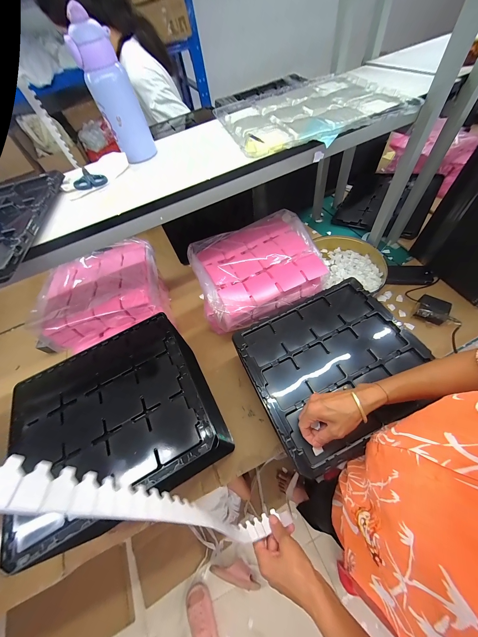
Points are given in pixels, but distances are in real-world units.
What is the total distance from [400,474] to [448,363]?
0.211 metres

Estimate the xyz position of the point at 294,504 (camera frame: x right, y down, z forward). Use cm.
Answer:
(27.0, 91.4, 106.3)

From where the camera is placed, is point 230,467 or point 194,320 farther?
point 194,320

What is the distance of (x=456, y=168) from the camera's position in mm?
859

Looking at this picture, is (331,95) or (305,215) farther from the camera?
(305,215)

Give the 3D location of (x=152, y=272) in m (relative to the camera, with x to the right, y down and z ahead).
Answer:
(-0.282, -0.149, 0.704)

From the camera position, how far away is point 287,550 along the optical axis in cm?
34.9

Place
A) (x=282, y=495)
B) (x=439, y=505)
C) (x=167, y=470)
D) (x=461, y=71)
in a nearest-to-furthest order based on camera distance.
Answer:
(x=439, y=505) → (x=167, y=470) → (x=461, y=71) → (x=282, y=495)

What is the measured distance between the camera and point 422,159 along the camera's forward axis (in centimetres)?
84.2

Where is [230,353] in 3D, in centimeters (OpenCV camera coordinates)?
(-2.7, 11.3, 69.8)

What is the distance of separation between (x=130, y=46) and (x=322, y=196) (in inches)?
35.37

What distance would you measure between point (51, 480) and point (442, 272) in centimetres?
125.3

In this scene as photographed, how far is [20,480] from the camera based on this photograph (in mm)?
152

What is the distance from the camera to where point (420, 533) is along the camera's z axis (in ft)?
0.646

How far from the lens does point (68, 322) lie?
60.0 cm

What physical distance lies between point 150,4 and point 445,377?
2.000 m

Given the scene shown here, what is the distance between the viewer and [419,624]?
0.190 metres

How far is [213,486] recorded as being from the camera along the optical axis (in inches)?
21.38

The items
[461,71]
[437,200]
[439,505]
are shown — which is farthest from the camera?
[437,200]

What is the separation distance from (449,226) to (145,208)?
923mm

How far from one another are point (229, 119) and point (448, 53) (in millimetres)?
510

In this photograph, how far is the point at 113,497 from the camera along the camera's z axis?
0.656ft
